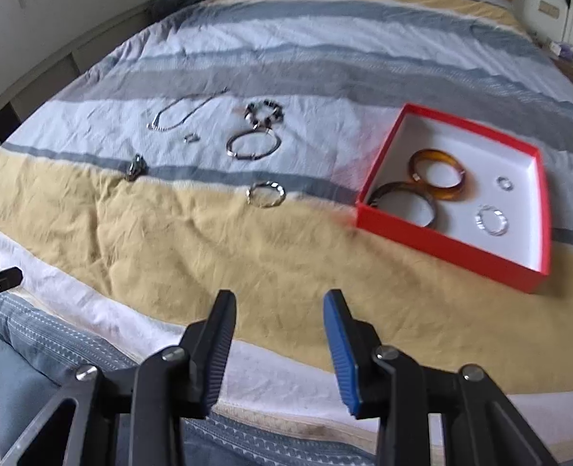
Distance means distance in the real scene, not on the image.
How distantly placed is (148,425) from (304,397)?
0.561 ft

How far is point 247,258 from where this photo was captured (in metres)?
0.272

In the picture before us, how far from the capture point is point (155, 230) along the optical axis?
301mm

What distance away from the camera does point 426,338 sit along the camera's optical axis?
0.212 m

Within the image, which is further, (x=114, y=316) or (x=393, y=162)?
(x=393, y=162)

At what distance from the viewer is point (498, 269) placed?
0.218 m

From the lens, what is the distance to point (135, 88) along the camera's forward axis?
1.845 ft

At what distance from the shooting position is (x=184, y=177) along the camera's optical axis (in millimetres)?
355

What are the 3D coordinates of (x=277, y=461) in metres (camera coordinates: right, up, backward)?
(-0.005, -0.163, -0.165)

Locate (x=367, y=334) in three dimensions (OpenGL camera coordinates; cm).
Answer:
(2.6, -3.3, -8.9)

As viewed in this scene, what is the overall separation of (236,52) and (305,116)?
1.203ft

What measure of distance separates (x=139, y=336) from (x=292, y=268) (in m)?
0.154

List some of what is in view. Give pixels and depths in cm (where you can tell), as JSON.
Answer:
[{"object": "beaded bracelet", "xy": [264, 112]}, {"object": "small bracelet", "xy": [266, 195]}, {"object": "silver bangle", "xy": [253, 143]}, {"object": "silver chain", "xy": [156, 126]}, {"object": "small ring", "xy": [504, 183]}, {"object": "red box", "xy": [443, 239], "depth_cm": 23.4}]

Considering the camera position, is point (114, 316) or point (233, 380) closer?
point (233, 380)

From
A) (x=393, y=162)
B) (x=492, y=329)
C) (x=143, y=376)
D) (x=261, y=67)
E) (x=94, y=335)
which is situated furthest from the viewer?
(x=261, y=67)

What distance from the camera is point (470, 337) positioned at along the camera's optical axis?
0.674 ft

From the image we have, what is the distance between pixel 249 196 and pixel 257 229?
47mm

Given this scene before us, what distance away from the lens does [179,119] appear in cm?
44.1
